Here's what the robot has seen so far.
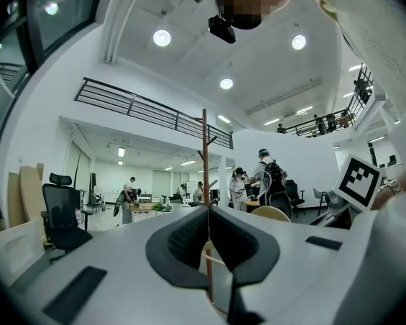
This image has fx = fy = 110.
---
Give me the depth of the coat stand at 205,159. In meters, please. 0.75 m
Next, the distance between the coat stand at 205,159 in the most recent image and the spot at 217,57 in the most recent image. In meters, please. 4.84 m
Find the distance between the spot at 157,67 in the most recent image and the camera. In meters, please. 3.38 m
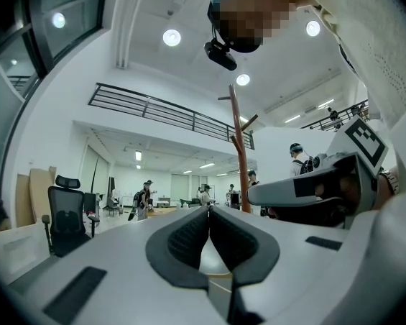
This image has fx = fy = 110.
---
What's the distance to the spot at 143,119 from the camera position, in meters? 2.77 m
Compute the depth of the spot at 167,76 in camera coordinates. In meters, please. 3.57 m
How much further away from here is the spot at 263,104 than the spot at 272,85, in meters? 1.13 m
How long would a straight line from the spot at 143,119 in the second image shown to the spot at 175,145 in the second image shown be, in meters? 1.23 m
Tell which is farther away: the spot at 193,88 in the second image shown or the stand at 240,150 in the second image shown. The spot at 193,88 in the second image shown
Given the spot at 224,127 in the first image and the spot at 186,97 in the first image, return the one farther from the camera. The spot at 224,127 in the first image
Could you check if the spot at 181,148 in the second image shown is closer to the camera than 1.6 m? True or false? False
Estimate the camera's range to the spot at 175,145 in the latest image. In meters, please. 3.40 m
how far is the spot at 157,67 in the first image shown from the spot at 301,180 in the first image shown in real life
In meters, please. 7.29 m
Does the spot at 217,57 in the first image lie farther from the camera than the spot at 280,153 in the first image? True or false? False
